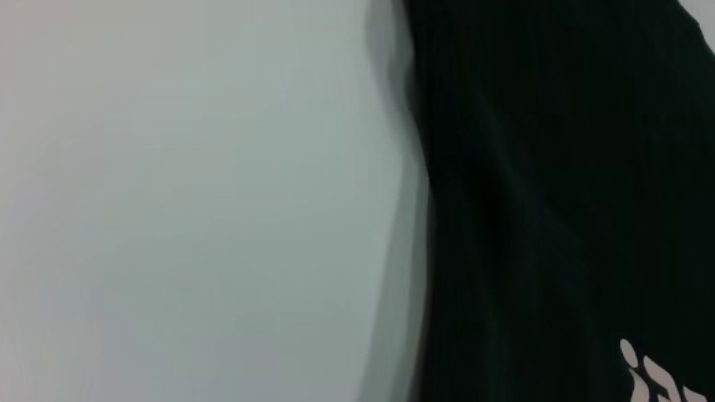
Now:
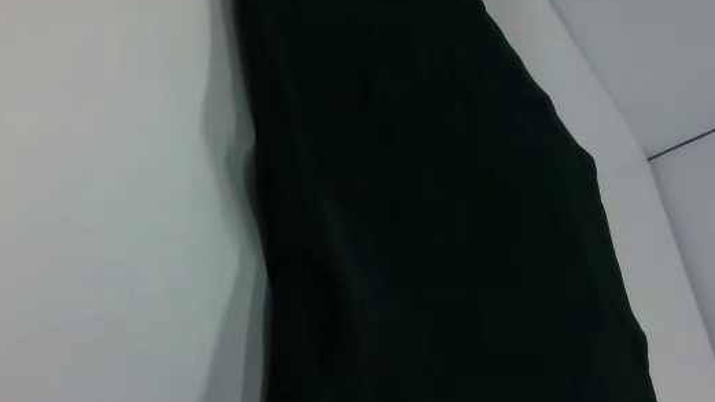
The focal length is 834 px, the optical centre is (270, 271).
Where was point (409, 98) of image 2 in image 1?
[558, 16]
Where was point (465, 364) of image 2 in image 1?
[618, 282]
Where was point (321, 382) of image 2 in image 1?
[486, 283]
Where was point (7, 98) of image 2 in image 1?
[201, 6]
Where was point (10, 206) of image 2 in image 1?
[209, 105]
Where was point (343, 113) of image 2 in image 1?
[495, 29]
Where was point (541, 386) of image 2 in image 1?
[693, 310]
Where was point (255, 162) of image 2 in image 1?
[416, 74]
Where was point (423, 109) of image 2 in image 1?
[572, 28]
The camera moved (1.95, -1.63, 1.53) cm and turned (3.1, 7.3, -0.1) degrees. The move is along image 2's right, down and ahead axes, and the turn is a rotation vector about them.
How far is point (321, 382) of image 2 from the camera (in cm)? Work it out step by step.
In image 1: (486, 283)
Lens distortion: small
Corrected for the turn = (486, 283) rotated by (-3.1, -7.3, 0.1) degrees = (376, 328)
Parallax in x = 376 − 321 = 55 px
Pixels from centre = 376 − 270 = 106 px
Depth = (focal length × move right − pixels from centre × move ahead) ÷ parallax = (834 × 1.95 − 106 × 1.53) ÷ 55 = (1626.3 − 162.18) ÷ 55 = 1464.12 ÷ 55 = 26.6 cm
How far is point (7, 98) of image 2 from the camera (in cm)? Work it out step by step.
In image 1: (201, 6)
Lens distortion: small
Corrected for the turn = (201, 6) rotated by (-3.1, -7.3, 0.1) degrees = (95, 50)
Parallax in x = 95 − 7 = 88 px
Pixels from centre = 95 − 270 = -175 px
Depth = (focal length × move right − pixels from centre × move ahead) ÷ parallax = (834 × 1.95 − (-175) × 1.53) ÷ 88 = (1626.3 − (-267.75)) ÷ 88 = 1894.05 ÷ 88 = 21.5 cm
